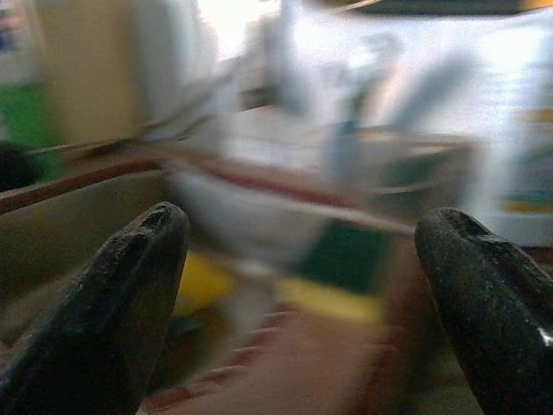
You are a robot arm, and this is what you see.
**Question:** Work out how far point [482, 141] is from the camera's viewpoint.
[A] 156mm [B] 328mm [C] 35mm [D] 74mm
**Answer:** B

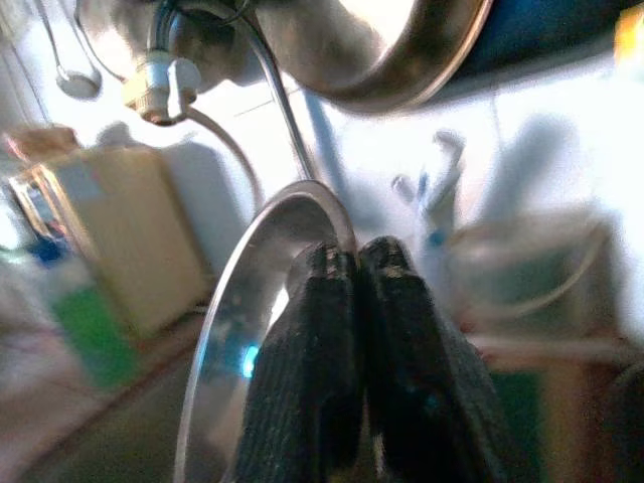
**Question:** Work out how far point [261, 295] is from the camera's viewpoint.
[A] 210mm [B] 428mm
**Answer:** A

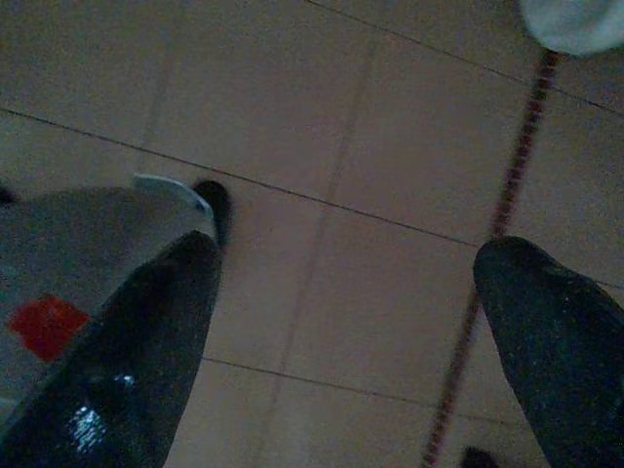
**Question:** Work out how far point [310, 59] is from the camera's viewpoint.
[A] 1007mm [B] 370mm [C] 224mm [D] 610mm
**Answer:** D

